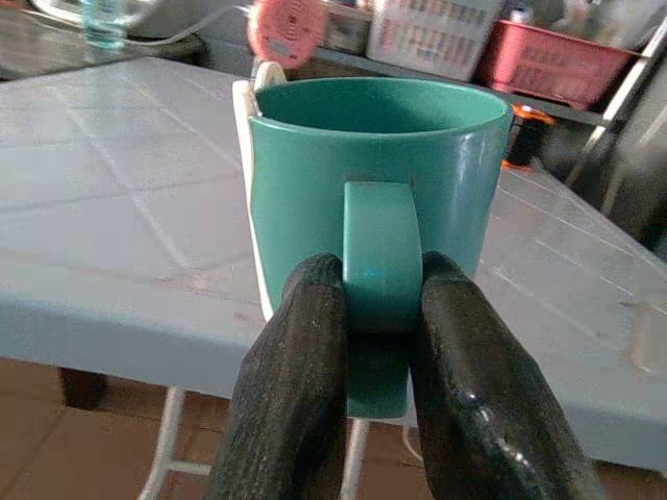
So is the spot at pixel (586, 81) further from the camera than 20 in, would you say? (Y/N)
Y

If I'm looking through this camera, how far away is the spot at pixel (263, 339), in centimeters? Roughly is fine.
7 cm

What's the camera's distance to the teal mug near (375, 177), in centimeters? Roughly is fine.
10 cm

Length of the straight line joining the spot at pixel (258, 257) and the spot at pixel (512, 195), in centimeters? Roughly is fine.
49 cm

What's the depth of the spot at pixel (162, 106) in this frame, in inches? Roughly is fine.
21 in

